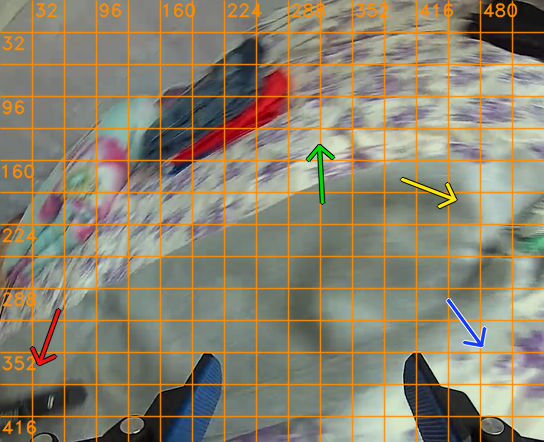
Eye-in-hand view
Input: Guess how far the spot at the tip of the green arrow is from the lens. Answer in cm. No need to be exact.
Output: Roughly 37 cm.
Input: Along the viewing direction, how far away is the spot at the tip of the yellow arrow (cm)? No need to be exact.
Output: Roughly 15 cm.
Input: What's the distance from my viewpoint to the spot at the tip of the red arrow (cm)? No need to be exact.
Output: Roughly 30 cm.
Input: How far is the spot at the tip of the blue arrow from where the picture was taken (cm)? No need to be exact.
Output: Roughly 14 cm.
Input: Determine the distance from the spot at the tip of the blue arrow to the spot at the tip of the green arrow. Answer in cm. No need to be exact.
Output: Roughly 28 cm.
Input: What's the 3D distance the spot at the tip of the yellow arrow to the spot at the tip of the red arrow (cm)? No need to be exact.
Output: Roughly 44 cm.
